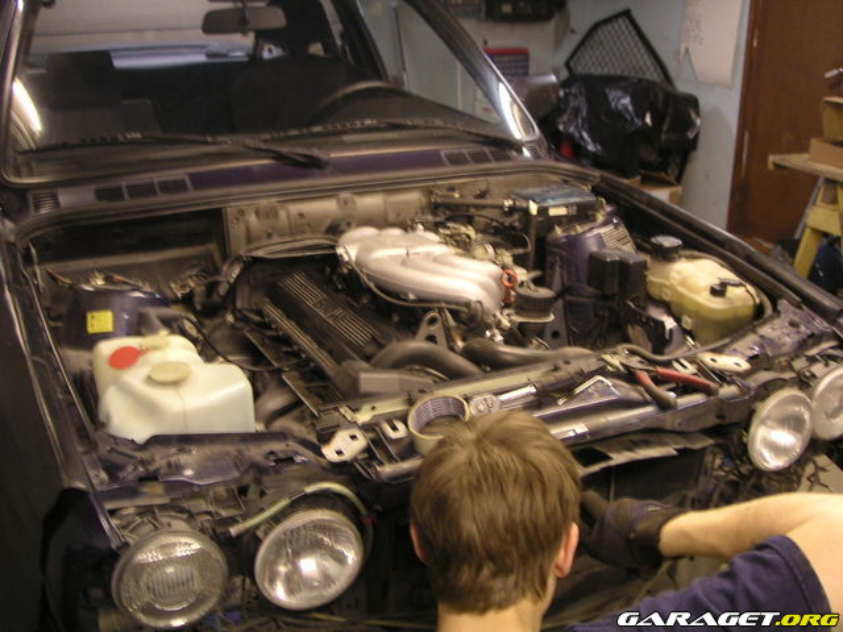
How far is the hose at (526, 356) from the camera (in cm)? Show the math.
Edges: (464, 343), (587, 354)
Real size ≈ 22.0 cm
Size in the image = sqrt((587 - 464)^2 + (354 - 343)^2) = 123 px
Focal length ≈ 920 px
Depth = focal length * real size / size in the image = 920 * 22.0 / 123 = 164.6 cm
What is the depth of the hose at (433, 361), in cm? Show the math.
Edges: (375, 356), (483, 373)
Real size ≈ 19.3 cm
Size in the image = sqrt((483 - 375)^2 + (373 - 356)^2) = 109 px
Depth = focal length * real size / size in the image = 920 * 19.3 / 109 = 162.9 cm
